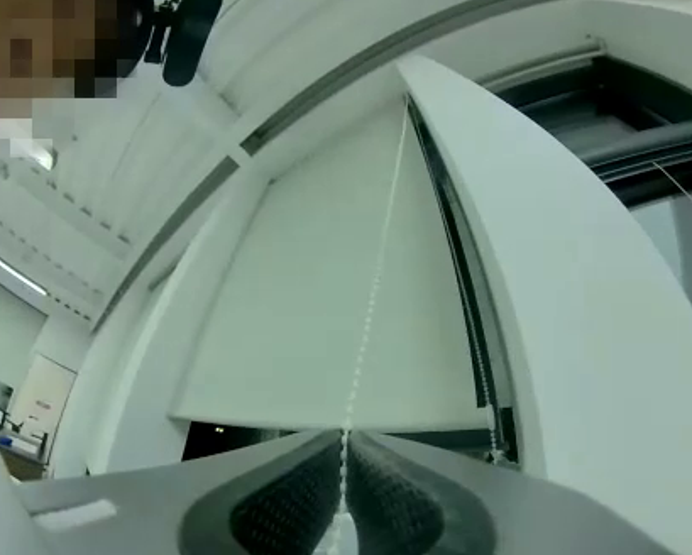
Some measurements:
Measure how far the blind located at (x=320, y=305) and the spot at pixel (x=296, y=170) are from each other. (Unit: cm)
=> roughly 82.9 cm
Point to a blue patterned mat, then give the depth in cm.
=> not visible
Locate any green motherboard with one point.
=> can't see any green motherboard
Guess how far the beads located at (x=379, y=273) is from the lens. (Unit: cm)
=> roughly 40.1 cm
